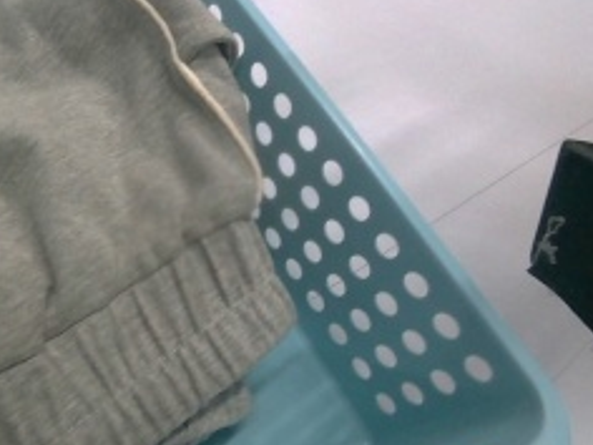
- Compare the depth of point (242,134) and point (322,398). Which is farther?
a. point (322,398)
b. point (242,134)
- a
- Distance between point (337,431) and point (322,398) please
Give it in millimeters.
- 13 mm
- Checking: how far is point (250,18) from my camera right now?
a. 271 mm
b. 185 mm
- b
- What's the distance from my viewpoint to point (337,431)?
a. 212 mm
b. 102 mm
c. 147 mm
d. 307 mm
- a
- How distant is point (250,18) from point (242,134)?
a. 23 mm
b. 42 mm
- b
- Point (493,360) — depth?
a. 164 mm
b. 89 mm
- a
